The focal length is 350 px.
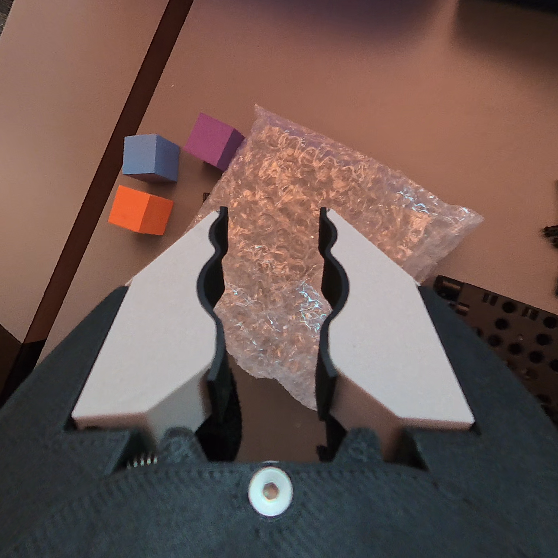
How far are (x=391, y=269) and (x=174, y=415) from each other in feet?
0.219

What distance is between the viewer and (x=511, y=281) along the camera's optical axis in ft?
0.578

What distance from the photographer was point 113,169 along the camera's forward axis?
252mm

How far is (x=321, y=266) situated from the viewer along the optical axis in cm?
18.5

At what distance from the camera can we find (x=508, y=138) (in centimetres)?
17.3

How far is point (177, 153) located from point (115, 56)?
98mm

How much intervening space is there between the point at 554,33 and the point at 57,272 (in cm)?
34.8

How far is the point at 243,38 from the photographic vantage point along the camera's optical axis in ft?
0.703

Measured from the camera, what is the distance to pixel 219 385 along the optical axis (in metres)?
0.076

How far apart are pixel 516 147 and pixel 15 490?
0.221 meters

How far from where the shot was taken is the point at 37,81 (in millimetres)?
271

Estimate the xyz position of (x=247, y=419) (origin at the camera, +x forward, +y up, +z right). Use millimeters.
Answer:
(224, -85, -19)

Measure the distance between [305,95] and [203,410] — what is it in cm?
19.3

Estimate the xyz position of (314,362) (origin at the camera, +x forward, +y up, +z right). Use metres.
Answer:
(0.176, -0.040, 0.017)

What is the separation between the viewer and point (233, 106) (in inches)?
8.61

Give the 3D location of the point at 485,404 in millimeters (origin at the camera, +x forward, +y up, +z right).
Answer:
(67, -23, 38)

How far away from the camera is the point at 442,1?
0.584 feet
